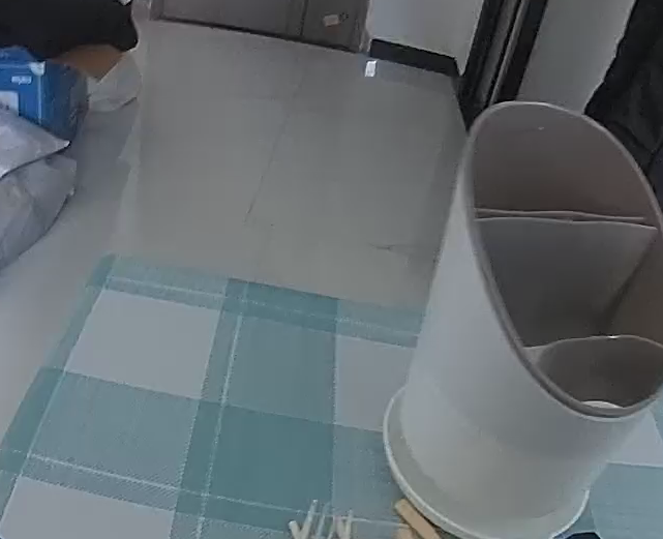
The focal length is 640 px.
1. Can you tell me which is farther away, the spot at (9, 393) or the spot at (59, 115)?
Between the spot at (59, 115) and the spot at (9, 393), the one that lies farther from the camera is the spot at (59, 115).
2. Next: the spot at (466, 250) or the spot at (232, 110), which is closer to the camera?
Measured from the camera, the closer of the spot at (466, 250) and the spot at (232, 110) is the spot at (466, 250).
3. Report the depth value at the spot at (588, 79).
From the lens, the spot at (588, 79) is about 1.03 m away.
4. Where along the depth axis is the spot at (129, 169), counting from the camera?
The spot at (129, 169) has a depth from the camera of 1.36 m.
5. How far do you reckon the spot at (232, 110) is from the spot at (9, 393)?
Between the spot at (232, 110) and the spot at (9, 393), the distance is 1.14 m.
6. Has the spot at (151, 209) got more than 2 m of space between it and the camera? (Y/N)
N.
